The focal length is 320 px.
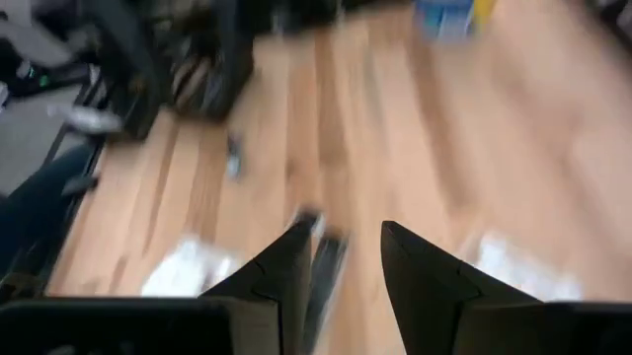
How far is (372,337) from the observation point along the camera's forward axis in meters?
0.288

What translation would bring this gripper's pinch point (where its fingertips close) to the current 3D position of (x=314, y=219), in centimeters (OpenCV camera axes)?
(-1.2, 2.7, 25.3)

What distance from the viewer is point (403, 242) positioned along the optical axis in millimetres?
87

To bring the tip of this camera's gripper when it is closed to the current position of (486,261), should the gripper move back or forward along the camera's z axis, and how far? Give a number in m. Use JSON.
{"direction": "forward", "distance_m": 0.175}

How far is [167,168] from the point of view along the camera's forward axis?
0.463 meters

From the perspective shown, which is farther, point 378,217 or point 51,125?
point 51,125

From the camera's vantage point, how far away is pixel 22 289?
1.251 feet

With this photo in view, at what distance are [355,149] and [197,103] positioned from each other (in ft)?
0.900

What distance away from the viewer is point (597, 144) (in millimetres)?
324

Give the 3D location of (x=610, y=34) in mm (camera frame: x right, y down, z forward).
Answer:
(355, -175, 384)

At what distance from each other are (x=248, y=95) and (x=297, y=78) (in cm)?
8.1

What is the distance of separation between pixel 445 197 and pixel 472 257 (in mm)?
68

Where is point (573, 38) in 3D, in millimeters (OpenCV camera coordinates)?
(322, -175, 397)

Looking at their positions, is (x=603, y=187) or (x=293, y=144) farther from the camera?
(x=293, y=144)

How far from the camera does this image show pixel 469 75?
411 mm

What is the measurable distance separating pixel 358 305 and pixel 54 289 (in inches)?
15.20

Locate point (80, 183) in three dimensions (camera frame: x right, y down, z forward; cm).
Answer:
(-35.6, 0.7, 48.2)

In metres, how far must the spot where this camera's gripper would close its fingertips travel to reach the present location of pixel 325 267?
0.233

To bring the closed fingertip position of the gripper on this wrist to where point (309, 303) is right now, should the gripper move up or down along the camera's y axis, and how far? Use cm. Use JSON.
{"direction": "down", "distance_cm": 10.4}

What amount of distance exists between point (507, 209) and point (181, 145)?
431 mm

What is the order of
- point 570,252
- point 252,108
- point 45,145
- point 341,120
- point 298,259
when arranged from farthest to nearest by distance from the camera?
1. point 45,145
2. point 252,108
3. point 341,120
4. point 570,252
5. point 298,259

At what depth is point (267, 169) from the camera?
1.366 feet

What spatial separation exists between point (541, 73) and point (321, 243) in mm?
334

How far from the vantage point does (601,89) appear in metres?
0.354

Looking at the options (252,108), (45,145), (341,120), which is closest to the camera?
(341,120)

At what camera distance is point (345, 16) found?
53.8 centimetres

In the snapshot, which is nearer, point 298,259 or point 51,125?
point 298,259
